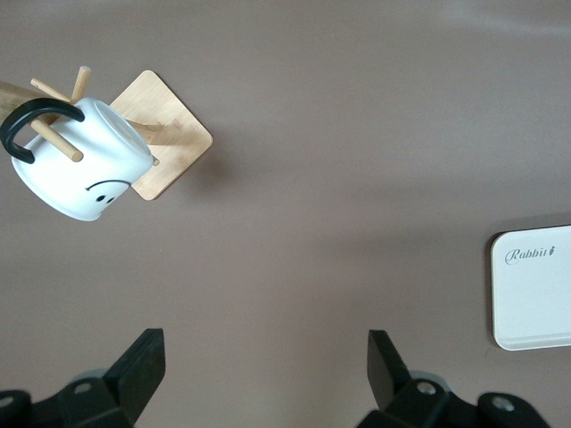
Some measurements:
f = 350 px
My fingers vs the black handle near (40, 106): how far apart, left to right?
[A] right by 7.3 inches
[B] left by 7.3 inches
B

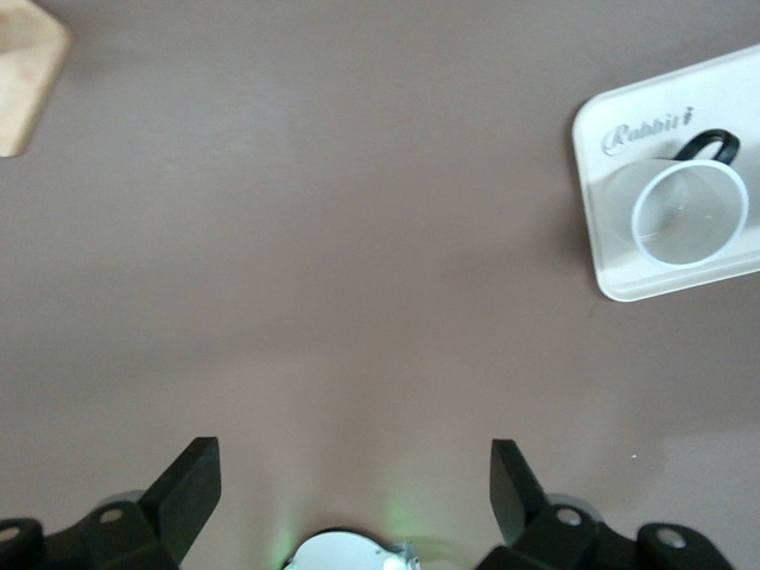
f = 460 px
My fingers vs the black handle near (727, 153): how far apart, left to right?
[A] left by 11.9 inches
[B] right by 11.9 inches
B

